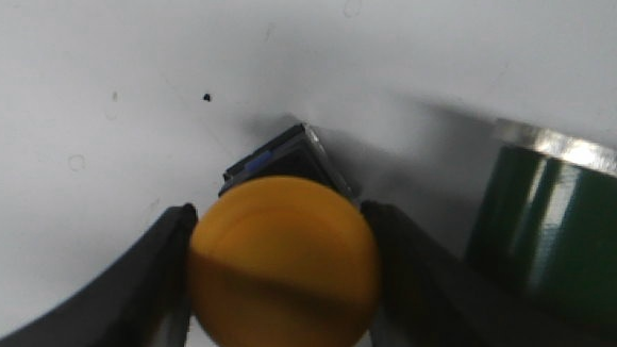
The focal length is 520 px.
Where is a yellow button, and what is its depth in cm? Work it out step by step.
Location: (284, 266)
Edge pixels: (188, 274), (379, 274)
Size in pixels = 379 - 188 = 191 px
Physical size ≈ 3.8 cm
Depth = focal length · physical size / size in pixels = 520 · 3.8 / 191 = 10.3 cm
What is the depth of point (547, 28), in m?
0.17
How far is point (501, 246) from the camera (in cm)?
10.9
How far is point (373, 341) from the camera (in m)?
0.12
